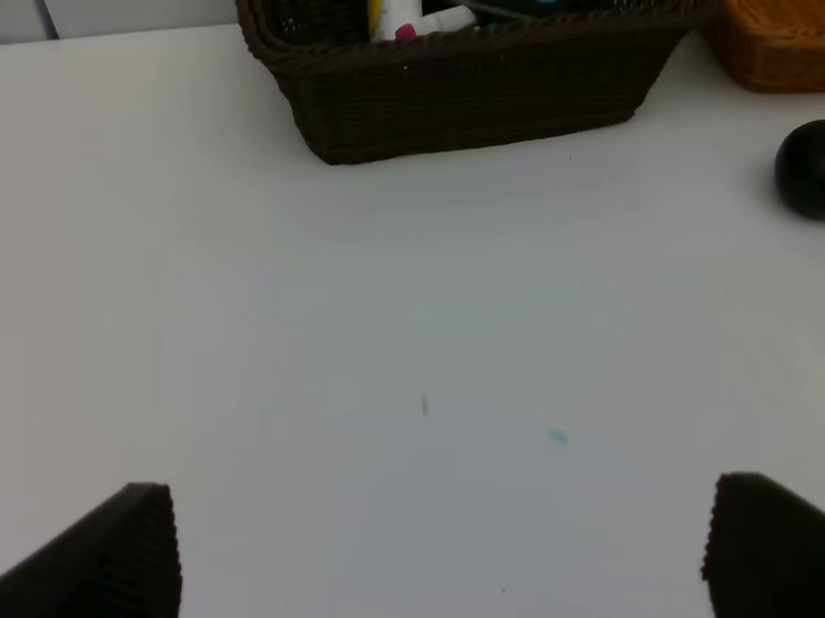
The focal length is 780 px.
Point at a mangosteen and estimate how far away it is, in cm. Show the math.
Position in the image: (806, 169)
Opposite edges: (799, 126), (799, 214)
Size in the image = 214 - 126 = 88 px
True size ≈ 5.6 cm
Depth = focal length · true size / size in the image = 780 · 5.6 / 88 = 49.6 cm
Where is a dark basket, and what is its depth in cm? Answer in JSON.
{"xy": [464, 84], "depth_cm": 49.7}
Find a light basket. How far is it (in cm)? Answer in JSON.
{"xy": [774, 53], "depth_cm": 55.8}
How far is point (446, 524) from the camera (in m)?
0.39
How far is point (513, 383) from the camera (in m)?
0.44
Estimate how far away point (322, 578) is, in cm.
37.1
